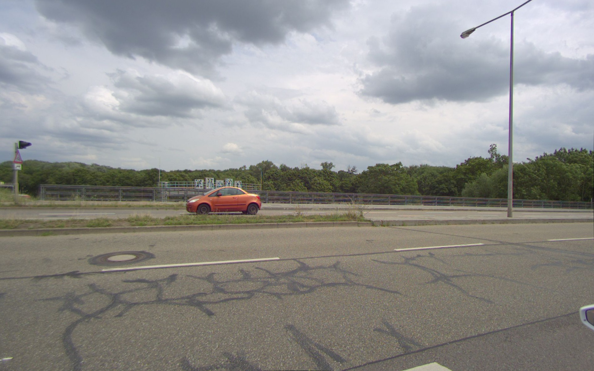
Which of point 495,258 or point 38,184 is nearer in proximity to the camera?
point 495,258

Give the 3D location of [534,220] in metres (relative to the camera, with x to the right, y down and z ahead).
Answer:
(11.39, 1.54, 14.75)

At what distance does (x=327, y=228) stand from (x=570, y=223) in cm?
1287

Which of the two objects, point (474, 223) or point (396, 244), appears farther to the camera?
point (474, 223)

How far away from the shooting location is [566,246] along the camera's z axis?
27.0ft

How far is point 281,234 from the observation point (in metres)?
8.29

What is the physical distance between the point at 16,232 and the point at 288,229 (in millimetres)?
6554

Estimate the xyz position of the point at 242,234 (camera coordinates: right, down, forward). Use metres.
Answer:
(-1.51, 1.21, 8.14)

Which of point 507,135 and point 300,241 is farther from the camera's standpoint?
point 507,135

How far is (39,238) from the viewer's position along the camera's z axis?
6842 millimetres

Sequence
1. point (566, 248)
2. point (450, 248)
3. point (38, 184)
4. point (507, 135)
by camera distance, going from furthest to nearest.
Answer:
point (38, 184), point (507, 135), point (566, 248), point (450, 248)

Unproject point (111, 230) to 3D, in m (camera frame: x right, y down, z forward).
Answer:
(-4.79, 1.06, 7.76)

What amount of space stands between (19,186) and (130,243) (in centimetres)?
1551

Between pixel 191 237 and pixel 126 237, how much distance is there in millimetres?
1439

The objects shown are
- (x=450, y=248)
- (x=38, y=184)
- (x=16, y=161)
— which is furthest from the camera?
(x=38, y=184)

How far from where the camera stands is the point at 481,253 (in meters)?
6.82

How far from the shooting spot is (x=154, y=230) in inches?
321

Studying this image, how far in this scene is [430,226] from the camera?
11193 millimetres

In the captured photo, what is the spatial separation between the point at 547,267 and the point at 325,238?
4705 mm

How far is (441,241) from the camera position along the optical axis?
823cm

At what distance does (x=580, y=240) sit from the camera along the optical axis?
30.4ft

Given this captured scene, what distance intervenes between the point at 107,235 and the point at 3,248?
191cm

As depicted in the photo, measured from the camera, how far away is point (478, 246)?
7817mm
